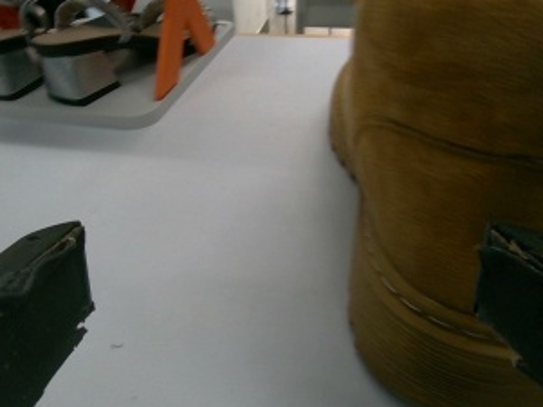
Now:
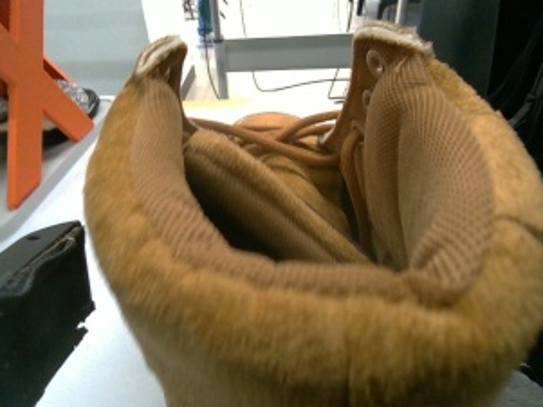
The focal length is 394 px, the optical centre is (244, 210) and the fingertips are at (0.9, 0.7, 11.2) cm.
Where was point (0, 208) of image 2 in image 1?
[146, 99]
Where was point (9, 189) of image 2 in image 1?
[158, 83]
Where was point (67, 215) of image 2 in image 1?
[202, 111]
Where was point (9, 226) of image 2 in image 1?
[155, 113]
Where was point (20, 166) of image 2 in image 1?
[166, 65]
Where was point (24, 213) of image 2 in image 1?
[165, 106]
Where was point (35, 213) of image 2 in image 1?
[172, 108]
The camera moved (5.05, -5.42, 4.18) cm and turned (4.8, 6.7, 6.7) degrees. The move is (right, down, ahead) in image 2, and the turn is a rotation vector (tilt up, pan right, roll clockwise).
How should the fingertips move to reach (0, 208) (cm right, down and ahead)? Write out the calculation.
Same point in image 1: (146, 99)
Lens distortion: small
Without the rotation = (146, 99) rotated by (-4.8, -6.7, -6.7) degrees = (87, 145)
Shift in x = 87 − 0 = 87 px
Pixels from centre = 87 − 244 = -157 px
Depth = (focal length × move right − pixels from centre × move ahead) ÷ shift = (394 × 5.05 − (-157) × 4.18) ÷ 87 = (1989.7 − (-656.26)) ÷ 87 = 2645.96 ÷ 87 = 30.4 cm
Right of the camera ≈ -19.0 cm
Down from the camera ≈ -0.2 cm
From the fingertips = (right, down, depth) − fingertips = (-19.0, -0.2, 30.4) − (0.9, 0.7, 11.2) = (-19.9, -0.9, 19.2) cm
Between the fingers? no
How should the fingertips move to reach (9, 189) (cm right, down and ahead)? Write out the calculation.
Same point in image 1: (158, 83)
Lens distortion: small
Without the rotation = (158, 83) rotated by (-4.8, -6.7, -6.7) degrees = (98, 128)
Shift in x = 98 − 9 = 89 px
Pixels from centre = 98 − 244 = -146 px
Depth = (focal length × move right − pixels from centre × move ahead) ÷ shift = (394 × 5.05 − (-146) × 4.18) ÷ 89 = (1989.7 − (-610.28)) ÷ 89 = 2599.98 ÷ 89 = 29.2 cm
Right of the camera ≈ -17.6 cm
Down from the camera ≈ -1.5 cm
From the fingertips = (right, down, depth) − fingertips = (-17.6, -1.5, 29.2) − (0.9, 0.7, 11.2) = (-18.5, -2.2, 18.0) cm
Between the fingers? no
